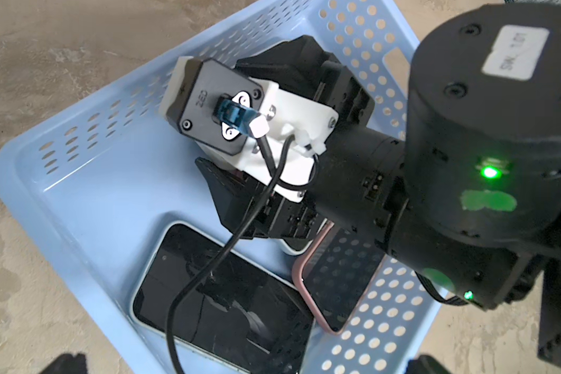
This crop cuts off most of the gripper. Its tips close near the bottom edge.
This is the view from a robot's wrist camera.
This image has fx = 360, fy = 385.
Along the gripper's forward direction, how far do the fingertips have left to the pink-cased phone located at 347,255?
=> ~18.5 cm
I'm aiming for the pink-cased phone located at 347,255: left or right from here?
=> Right
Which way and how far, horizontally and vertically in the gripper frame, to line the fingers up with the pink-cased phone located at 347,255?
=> Right by 8.6 cm, down by 11.6 cm
